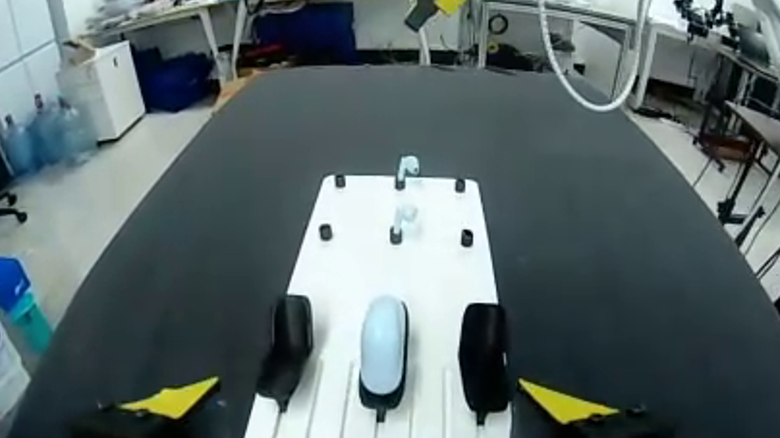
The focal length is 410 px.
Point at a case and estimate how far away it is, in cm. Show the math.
Pixel: (383, 348)
Edge pixels: (359, 356), (405, 358)
Size in pixels = sqrt((405 - 359)**2 + (358 - 356)**2) = 46 px
True size ~ 2.5 cm
Distance from the camera = focal length * true size / size in pixels = 410 * 2.5 / 46 = 22.3 cm
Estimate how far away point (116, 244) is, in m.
0.37
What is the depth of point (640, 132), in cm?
54.4
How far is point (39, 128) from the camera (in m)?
2.01
